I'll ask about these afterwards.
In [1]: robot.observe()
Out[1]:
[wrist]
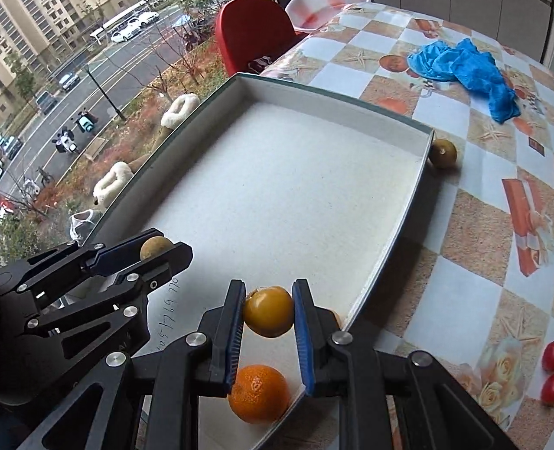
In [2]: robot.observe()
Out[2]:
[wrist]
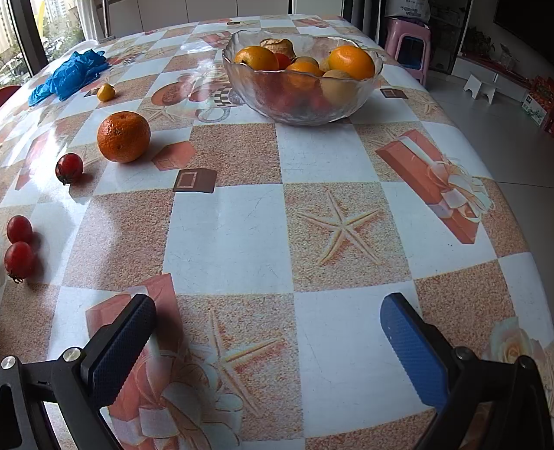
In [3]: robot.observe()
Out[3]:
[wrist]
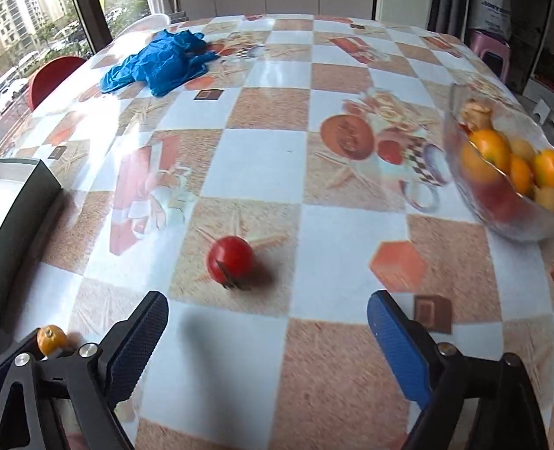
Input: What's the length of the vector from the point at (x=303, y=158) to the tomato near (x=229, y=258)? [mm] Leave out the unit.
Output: 90
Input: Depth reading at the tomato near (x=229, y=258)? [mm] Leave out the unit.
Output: 116
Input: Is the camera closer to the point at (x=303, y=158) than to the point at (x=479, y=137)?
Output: No
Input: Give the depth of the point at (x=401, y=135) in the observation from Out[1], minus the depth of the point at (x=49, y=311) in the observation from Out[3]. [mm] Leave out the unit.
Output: 76
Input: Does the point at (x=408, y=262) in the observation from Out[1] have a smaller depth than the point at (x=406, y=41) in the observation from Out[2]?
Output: Yes
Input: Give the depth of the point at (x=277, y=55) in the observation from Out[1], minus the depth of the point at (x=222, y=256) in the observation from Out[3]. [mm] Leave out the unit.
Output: 674
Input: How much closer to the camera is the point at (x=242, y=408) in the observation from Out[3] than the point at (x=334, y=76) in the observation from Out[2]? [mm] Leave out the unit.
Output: 61
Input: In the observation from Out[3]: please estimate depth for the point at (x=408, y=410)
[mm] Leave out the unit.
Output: 91
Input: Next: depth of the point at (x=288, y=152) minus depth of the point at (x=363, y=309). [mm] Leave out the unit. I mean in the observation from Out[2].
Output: 60
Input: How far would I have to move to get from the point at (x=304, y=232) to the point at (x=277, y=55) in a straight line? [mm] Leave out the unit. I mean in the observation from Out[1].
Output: 842
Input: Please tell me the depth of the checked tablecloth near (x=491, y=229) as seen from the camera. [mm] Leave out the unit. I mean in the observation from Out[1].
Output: 163
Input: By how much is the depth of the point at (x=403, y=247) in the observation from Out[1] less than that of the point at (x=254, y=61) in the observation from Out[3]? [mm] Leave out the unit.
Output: 83
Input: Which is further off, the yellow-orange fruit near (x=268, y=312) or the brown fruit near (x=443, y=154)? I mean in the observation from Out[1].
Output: brown fruit
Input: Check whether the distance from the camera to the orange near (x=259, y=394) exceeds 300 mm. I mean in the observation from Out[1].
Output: No
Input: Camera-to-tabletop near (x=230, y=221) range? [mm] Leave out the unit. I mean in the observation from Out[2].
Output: 139
